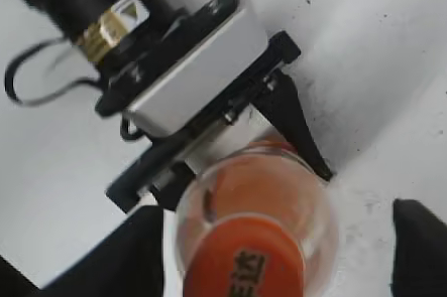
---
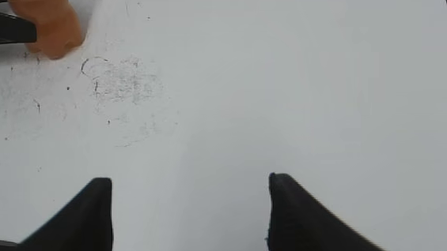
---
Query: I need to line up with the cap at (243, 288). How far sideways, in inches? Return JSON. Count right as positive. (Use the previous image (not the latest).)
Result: {"right_in": -0.3}
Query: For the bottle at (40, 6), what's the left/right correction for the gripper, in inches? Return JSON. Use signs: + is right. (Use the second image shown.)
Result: {"right_in": -5.2}
